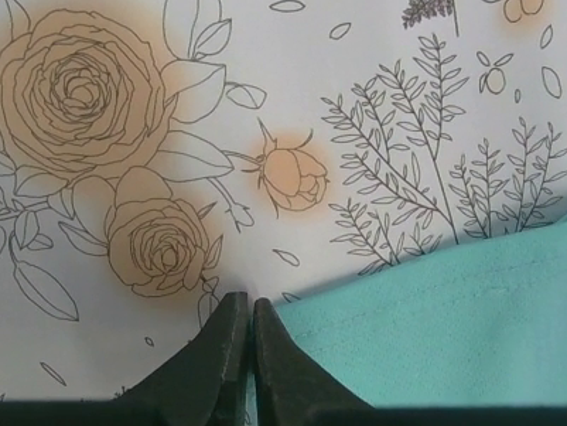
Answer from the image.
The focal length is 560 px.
Checking: how far is the surface at 44,252 from my camera right now? Answer in mm. Answer in JSON.

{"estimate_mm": 133}

Guess how far the surface at 433,340 is from the lens. Answer in mm. Answer in JSON.

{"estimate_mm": 167}

Are the camera and the teal fabric located at 518,309 less than 100 millimetres apart? Answer in JSON.

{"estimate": false}

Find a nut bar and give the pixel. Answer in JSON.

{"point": null}

